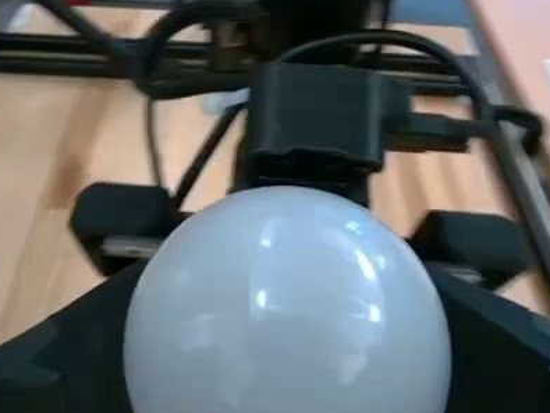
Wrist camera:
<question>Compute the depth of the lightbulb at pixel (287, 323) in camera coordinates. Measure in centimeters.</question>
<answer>7.0 cm</answer>
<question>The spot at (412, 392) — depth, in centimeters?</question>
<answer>7.3 cm</answer>
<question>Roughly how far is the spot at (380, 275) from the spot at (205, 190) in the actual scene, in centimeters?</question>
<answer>48.6 cm</answer>
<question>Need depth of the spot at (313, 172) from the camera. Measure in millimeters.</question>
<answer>168 mm</answer>
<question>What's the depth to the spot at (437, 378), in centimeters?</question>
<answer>7.7 cm</answer>
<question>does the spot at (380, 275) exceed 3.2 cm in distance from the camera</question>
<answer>yep</answer>
